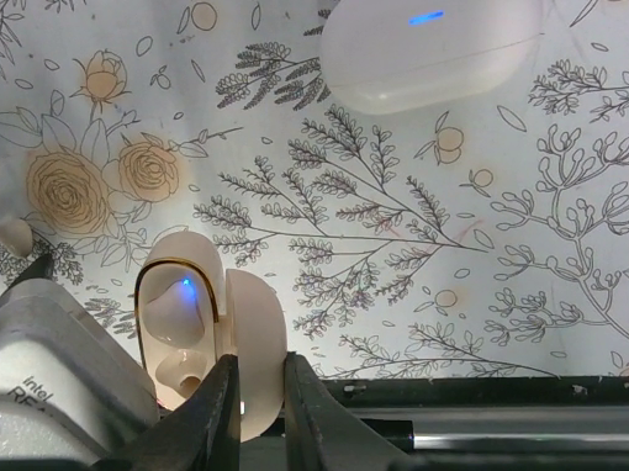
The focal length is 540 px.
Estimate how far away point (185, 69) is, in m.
0.199
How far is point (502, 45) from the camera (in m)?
0.157
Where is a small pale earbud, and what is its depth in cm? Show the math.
Location: (170, 315)
Edge pixels: (165, 289), (179, 347)
Span in the image = sqrt((179 - 165)^2 + (347 - 289)^2) = 60 px
True span: about 1.6 cm
Depth = focal length * true span / span in the image = 540 * 1.6 / 60 = 14.4 cm
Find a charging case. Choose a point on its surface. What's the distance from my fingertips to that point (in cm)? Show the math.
Where the fingertips would meet: pixel (262, 367), depth: about 14.9 cm
Charging case: pixel (415, 54), depth: about 16.3 cm
Ahead = object depth - fingertip depth = 16.3 - 14.9 = 1.4 cm
Right of the fingertips: about 4.7 cm
Down from the fingertips: about -9.4 cm
Distance = sqrt(ahead^2 + right^2 + down^2) = sqrt(1.4^2 + 4.7^2 + (-9.4)^2) = 10.6 cm
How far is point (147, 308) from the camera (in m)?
0.145
